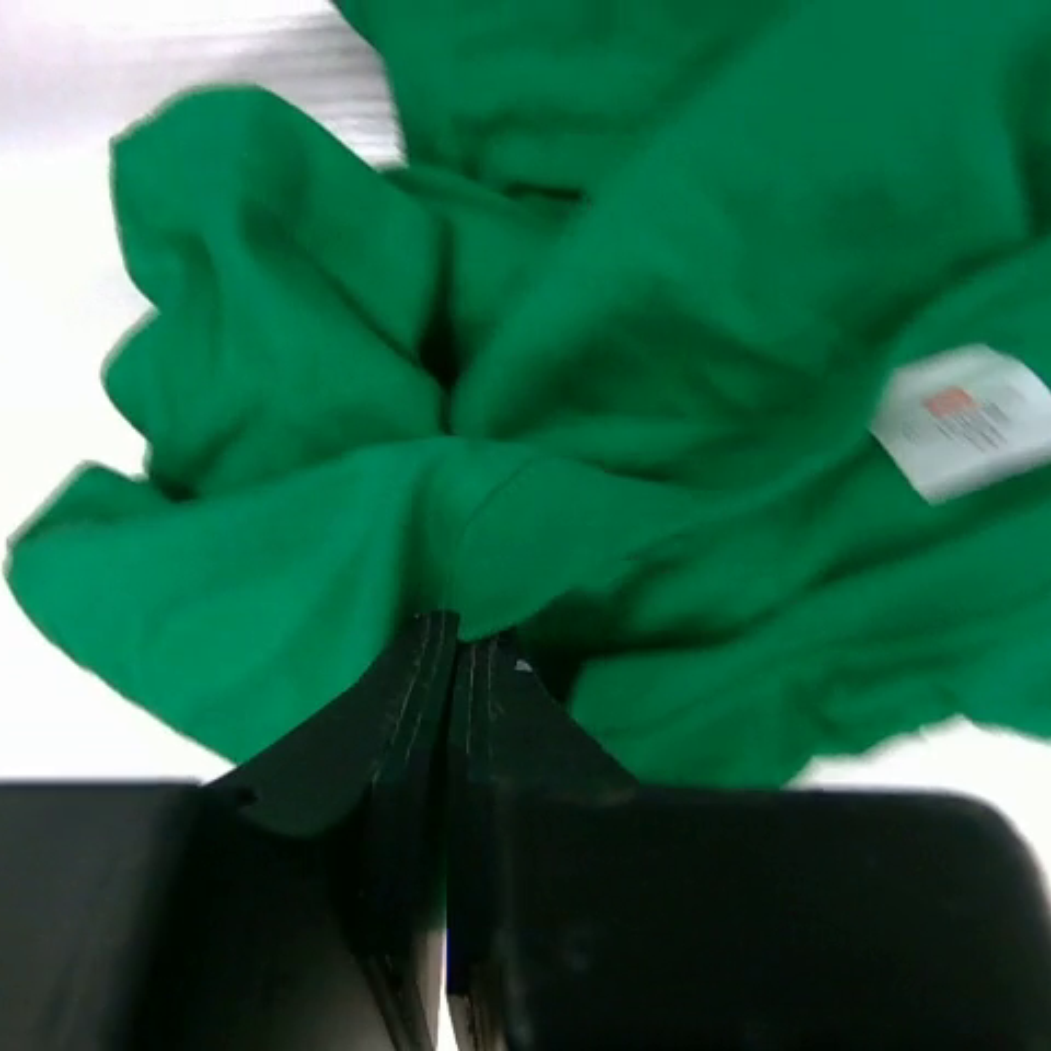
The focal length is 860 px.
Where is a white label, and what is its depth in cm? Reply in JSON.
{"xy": [964, 421], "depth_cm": 16.0}
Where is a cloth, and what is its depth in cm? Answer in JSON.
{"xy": [546, 382], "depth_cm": 15.6}
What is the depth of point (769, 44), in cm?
12.5
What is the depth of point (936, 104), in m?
0.125
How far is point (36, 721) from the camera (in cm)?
27.6
